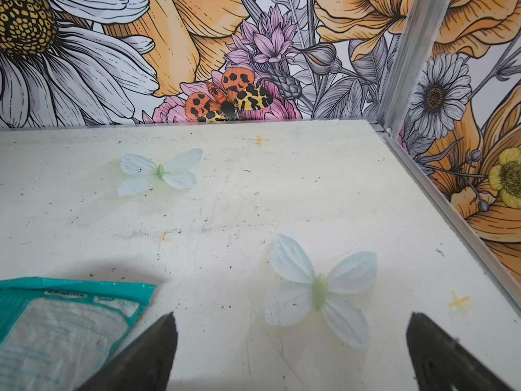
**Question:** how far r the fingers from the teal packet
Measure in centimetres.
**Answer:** 13.9

